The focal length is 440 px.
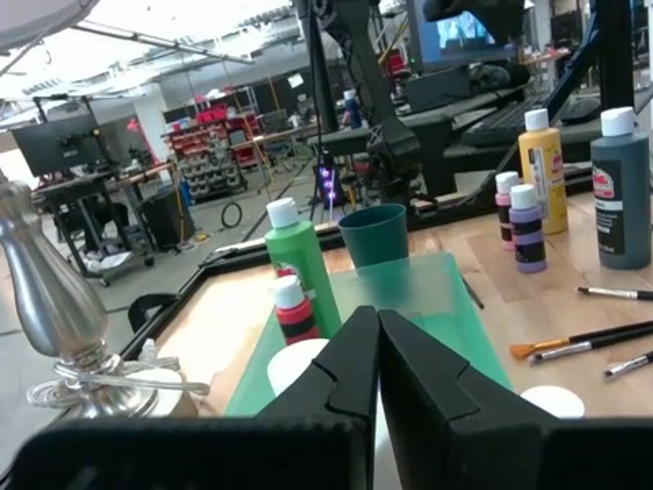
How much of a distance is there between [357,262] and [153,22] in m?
4.53

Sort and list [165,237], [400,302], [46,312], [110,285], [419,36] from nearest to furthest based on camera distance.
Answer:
[46,312], [400,302], [419,36], [110,285], [165,237]

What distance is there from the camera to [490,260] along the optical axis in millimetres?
519

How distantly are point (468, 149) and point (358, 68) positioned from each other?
26.6 centimetres

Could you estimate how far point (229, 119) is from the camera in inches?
176.77

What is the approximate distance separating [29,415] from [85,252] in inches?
87.18

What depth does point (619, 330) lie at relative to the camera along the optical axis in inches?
13.58

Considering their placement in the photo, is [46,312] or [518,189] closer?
[46,312]

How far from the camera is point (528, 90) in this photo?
2.850 feet

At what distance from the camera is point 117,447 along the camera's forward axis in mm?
36

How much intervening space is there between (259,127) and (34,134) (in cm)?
197.9

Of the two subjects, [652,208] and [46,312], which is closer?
[46,312]

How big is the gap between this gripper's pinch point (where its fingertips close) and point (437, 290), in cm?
36.6

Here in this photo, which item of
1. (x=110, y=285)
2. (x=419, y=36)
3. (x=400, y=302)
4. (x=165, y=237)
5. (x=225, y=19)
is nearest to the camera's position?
(x=400, y=302)

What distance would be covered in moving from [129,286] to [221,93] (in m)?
2.36

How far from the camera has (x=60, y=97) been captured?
396.7cm

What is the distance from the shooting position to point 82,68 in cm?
413.8

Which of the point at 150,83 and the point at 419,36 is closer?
the point at 419,36

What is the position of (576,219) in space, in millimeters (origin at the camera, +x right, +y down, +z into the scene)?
(324, -33, 561)

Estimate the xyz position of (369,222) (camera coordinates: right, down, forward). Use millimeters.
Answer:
(57, -30, 587)

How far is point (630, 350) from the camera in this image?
0.31m

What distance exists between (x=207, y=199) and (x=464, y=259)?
4.31 metres

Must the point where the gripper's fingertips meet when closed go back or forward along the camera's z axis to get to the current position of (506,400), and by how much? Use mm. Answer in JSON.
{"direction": "back", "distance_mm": 48}

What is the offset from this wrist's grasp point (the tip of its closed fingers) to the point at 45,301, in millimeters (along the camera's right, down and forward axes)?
(-229, 23, 233)

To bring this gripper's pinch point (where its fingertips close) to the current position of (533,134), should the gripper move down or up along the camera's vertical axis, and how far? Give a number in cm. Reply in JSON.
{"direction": "up", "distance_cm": 16.0}

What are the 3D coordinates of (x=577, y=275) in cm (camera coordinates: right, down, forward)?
(25.8, 3.1, 44.4)

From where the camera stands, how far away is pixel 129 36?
162.22 inches
